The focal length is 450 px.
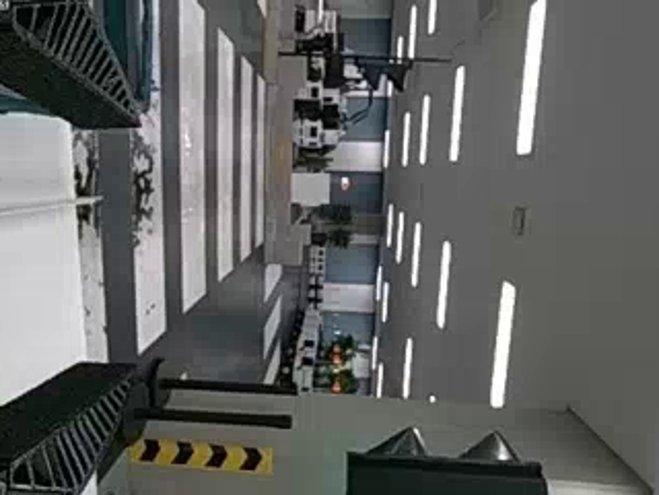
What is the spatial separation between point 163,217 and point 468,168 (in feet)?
13.33

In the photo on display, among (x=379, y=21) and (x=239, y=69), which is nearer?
(x=239, y=69)

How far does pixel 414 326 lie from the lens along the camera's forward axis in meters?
8.43

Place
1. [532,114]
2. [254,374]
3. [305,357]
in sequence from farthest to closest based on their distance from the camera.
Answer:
[305,357], [254,374], [532,114]

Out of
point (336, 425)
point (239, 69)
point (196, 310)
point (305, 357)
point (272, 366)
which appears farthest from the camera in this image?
point (305, 357)

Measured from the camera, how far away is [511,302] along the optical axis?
13.379 feet

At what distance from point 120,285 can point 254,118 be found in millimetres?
3632

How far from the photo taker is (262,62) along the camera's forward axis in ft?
18.75

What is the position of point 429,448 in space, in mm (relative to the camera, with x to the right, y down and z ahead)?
(558, 1133, 2555)

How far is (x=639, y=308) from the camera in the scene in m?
2.45

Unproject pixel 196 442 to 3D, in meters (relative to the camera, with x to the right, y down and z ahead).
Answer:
(-0.735, 1.076, 2.416)

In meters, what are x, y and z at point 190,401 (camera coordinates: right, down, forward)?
(-0.960, 1.059, 3.015)

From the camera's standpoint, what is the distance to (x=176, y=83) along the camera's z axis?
2823mm

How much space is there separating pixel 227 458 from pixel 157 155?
175.9 cm

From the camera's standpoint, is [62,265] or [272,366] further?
[272,366]

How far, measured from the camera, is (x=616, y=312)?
8.655 feet

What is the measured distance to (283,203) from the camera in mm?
7182

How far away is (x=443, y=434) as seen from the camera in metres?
2.72

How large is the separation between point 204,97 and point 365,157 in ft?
31.22

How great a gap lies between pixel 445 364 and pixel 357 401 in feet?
11.44

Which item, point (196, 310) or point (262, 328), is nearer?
point (196, 310)

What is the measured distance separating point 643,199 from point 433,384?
4837 mm

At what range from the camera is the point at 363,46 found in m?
12.64
